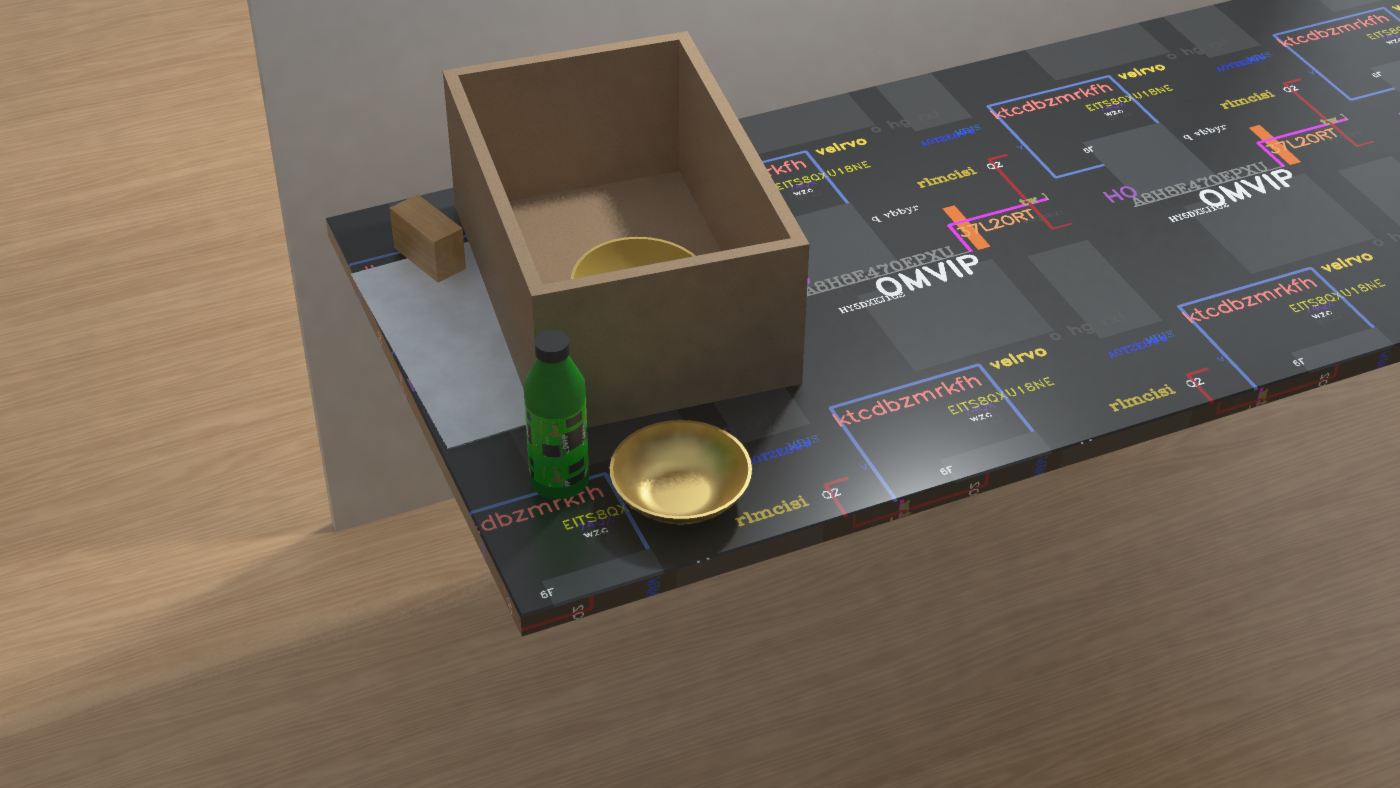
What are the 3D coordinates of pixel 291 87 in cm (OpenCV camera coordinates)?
(-45.7, -34.3, 227.6)

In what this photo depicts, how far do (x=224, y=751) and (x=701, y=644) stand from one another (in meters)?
0.601

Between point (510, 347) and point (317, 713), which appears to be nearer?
point (510, 347)

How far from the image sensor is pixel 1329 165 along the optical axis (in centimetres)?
224.5

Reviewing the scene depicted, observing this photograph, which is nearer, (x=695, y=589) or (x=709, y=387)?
(x=709, y=387)

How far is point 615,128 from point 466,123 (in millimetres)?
217

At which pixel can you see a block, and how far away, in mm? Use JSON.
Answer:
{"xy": [428, 238], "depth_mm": 2049}

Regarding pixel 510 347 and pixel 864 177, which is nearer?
pixel 510 347

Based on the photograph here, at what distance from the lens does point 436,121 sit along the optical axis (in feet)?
7.818

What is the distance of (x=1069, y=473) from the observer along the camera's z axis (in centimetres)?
282.4

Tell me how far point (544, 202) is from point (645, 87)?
0.165m

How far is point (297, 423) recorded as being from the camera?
2.891m

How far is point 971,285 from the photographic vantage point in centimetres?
208.4

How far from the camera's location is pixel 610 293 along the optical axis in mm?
1822

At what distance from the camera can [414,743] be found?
2.466m

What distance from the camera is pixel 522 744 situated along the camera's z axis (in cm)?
246.6

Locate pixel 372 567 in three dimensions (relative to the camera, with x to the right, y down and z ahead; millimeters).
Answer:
(-432, 229, 2684)

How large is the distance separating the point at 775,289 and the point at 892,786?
2.621ft
